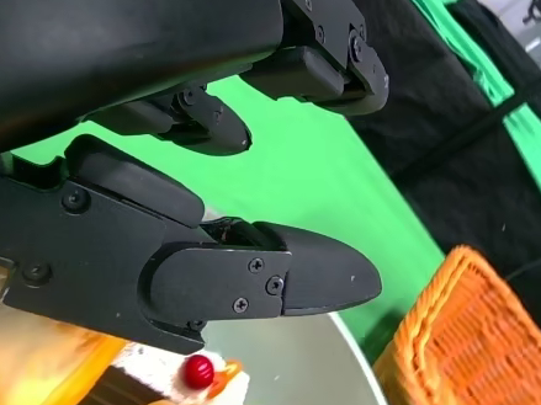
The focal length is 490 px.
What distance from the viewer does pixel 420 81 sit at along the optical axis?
758mm

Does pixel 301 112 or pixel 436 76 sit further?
pixel 436 76

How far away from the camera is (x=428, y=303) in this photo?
0.917 ft

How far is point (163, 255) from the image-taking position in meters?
0.10

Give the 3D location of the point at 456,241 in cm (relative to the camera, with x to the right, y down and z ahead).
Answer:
(31.1, 6.6, 79.7)

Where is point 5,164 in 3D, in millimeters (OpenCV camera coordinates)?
(-45, -7, 84)

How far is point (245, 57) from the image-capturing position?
0.09 meters

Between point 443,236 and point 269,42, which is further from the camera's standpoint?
point 443,236

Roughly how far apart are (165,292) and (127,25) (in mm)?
50

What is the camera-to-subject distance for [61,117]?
0.07m

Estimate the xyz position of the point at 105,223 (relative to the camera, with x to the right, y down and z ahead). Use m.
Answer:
(-0.030, 0.004, 0.089)

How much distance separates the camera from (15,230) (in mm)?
83

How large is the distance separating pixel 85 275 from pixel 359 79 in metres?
0.09

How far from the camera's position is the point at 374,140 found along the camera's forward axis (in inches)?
32.24

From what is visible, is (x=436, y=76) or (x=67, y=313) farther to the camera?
(x=436, y=76)

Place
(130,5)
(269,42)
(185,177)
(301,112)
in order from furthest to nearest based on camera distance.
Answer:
(301,112), (185,177), (269,42), (130,5)

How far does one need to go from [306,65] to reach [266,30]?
0.112ft

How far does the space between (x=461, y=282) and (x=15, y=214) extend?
34.9 centimetres

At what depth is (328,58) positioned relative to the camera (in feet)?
0.43

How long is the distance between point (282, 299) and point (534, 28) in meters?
1.38

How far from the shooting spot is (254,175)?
381mm

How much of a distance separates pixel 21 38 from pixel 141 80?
0.74 inches

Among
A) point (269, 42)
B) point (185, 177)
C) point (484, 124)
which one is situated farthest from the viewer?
point (484, 124)
